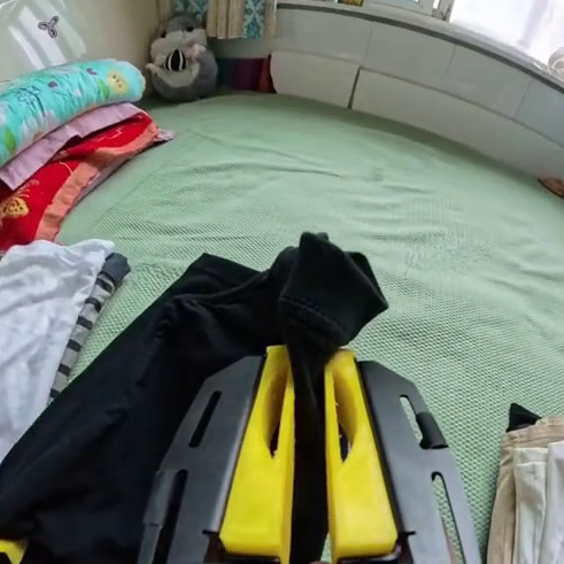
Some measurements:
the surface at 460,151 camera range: 113.4 cm
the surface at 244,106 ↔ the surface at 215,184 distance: 64.7 cm
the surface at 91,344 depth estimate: 42.9 cm
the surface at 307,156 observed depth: 89.7 cm
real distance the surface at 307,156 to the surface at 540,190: 95.4 cm
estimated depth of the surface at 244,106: 120.4 cm
